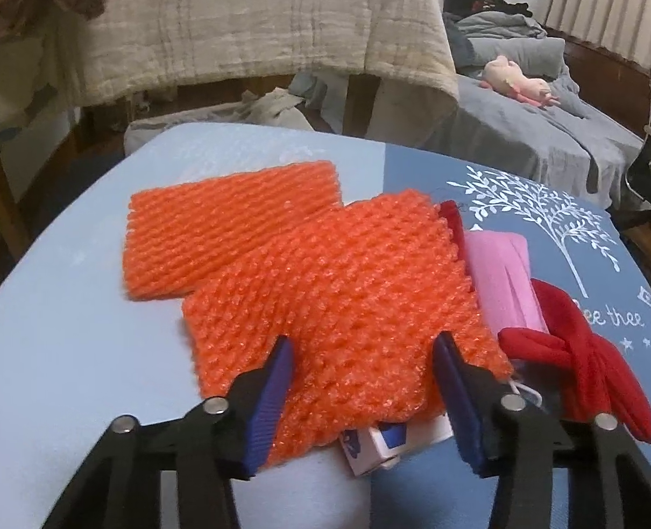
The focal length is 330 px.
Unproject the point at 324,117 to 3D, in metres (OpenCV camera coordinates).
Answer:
(-0.023, -0.840, 1.762)

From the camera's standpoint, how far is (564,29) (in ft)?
5.548

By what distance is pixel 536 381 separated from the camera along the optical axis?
0.144 meters

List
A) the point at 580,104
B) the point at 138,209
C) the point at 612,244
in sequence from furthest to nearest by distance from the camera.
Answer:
the point at 580,104
the point at 612,244
the point at 138,209

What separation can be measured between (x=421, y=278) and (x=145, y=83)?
53.9cm

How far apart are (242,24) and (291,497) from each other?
573 millimetres

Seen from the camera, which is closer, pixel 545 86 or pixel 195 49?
pixel 195 49

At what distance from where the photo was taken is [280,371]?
104 mm

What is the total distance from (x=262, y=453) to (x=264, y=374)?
2.5 centimetres

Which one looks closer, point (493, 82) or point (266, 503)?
point (266, 503)

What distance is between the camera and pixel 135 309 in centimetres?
16.7

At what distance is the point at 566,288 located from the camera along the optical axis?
20.4 cm

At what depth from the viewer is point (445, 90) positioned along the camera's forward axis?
19.65 inches

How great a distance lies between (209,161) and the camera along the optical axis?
0.294m

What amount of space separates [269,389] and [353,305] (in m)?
0.046

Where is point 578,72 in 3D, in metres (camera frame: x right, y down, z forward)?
(2.040, -1.598, 1.765)

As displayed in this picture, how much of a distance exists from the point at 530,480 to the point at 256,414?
0.066m

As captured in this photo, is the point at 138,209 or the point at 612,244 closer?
the point at 138,209

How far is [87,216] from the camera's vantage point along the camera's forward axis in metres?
0.225

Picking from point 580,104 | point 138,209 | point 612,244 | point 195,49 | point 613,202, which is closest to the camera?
point 138,209

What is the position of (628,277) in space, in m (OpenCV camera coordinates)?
(0.291, 0.015, 0.219)

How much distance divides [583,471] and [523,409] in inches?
0.96

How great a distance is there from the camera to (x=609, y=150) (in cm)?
82.4
